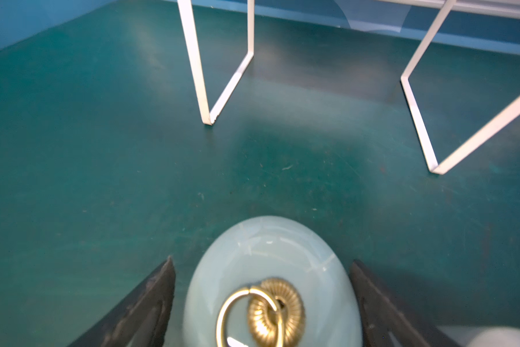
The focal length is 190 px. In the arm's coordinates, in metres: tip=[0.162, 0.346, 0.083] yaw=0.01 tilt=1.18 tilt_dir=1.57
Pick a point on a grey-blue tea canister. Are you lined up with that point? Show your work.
Grey-blue tea canister: pixel (268, 256)
Spot straight below the gripper: (258, 277)
Gap right in the picture ~ 0.004 m
Gap up in the picture ~ 0.003 m
Picture right, in the arm's axes = (cos(yaw), sin(yaw)) = (cos(0.01), sin(0.01)) = (1.000, 0.010)
Picture up, in the arm's axes = (-sin(yaw), cos(yaw)) = (-0.010, 1.000)
Move = gap right * picture right + gap up * picture up = 0.004 * (1.000, 0.010) + 0.003 * (-0.010, 1.000) = (0.004, 0.003) m
Target = tip + move = (0.162, 0.346) + (0.004, 0.003) = (0.166, 0.349) m
Distance to move = sqrt(0.004**2 + 0.003**2) = 0.005 m
Lined up (within 0.02 m)? 0.005 < 0.02, so yes
